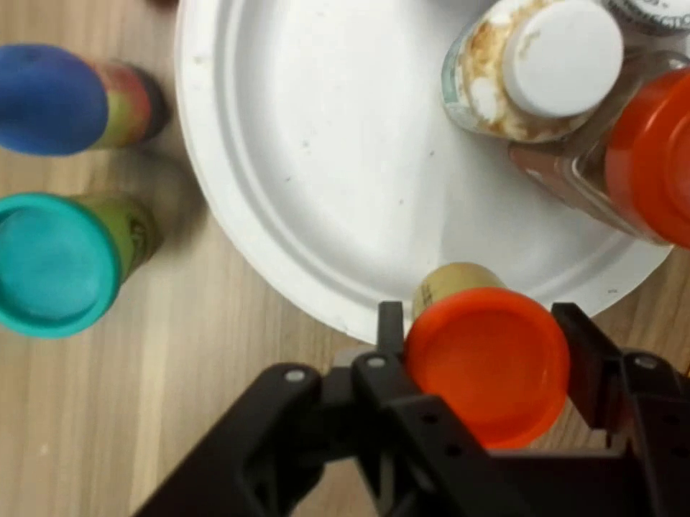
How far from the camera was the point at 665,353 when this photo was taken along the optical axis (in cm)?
24.4

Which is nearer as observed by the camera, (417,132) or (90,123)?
(90,123)

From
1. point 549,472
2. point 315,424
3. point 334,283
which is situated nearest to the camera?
point 549,472

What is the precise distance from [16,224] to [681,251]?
0.885 ft

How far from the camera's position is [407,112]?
0.219 meters

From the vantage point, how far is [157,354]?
25.5cm

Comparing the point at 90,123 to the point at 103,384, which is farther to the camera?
the point at 103,384

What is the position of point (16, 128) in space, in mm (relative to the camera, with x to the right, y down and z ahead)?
(-86, -35, 147)

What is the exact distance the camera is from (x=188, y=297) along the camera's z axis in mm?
246

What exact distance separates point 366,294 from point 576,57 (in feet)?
0.432

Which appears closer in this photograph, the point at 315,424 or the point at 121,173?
the point at 315,424

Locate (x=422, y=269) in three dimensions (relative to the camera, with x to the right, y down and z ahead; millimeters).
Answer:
(35, 5, 236)

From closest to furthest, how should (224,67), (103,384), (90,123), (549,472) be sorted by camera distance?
(549,472)
(90,123)
(224,67)
(103,384)

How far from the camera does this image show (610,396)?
0.403ft

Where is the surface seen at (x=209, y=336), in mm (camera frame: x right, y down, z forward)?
(-63, 36, 251)

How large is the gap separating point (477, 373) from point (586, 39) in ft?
0.299

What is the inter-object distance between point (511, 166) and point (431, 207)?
0.038 metres

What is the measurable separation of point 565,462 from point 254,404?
0.198ft

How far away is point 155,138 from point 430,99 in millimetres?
116

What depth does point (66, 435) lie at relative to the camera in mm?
268

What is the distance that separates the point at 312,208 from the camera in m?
0.230

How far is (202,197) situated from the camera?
23.4 centimetres

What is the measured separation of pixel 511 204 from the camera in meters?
0.227
